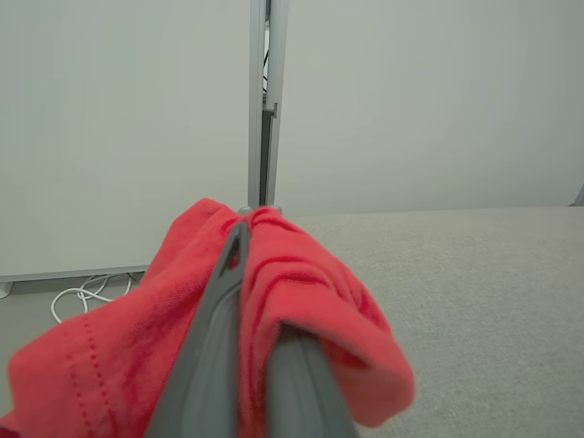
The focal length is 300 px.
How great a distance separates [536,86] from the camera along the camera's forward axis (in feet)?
2.682

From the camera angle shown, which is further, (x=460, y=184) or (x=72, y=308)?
(x=460, y=184)

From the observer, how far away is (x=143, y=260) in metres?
0.770

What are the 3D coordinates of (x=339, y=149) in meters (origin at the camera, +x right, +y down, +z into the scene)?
(0.115, -0.175, 0.770)

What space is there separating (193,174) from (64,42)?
0.360 m

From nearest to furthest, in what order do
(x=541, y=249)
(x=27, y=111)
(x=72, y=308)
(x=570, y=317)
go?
(x=570, y=317) < (x=541, y=249) < (x=27, y=111) < (x=72, y=308)

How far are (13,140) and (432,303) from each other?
2.666ft

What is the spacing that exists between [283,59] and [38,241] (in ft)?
2.420

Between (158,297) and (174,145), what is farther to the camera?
(174,145)

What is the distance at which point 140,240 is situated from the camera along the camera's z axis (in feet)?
2.438

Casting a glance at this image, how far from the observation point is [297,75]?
66.1 centimetres

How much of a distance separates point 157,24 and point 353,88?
439 mm

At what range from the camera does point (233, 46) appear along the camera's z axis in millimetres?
601

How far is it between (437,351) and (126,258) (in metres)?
0.750

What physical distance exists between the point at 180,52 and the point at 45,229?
535mm

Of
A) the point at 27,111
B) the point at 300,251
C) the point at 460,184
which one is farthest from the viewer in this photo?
the point at 460,184

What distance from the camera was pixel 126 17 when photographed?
1.715ft

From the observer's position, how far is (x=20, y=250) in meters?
0.664

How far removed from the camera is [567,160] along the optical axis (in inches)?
38.21

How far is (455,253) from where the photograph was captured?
0.403 m

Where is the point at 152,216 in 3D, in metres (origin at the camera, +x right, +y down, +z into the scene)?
(-0.354, -0.005, 0.722)

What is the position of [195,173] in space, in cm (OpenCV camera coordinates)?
(-23.5, -11.0, 70.2)

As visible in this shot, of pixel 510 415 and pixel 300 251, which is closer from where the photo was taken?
pixel 300 251
